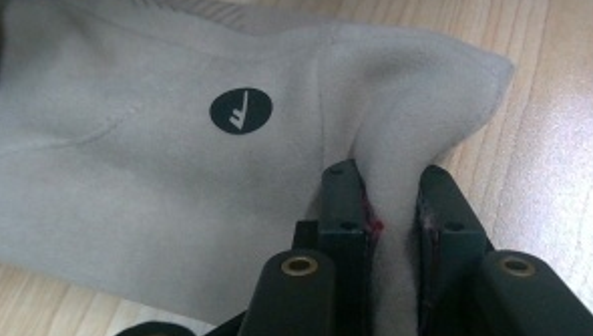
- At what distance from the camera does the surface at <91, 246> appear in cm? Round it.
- ~11 cm
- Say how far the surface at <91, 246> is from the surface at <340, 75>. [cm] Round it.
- ~8 cm
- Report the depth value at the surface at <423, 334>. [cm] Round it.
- ~8 cm
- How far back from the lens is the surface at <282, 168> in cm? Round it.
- ~11 cm
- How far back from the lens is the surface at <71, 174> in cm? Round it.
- ~12 cm
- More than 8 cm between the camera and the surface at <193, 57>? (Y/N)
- Y
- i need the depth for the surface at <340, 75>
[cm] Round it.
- ~12 cm
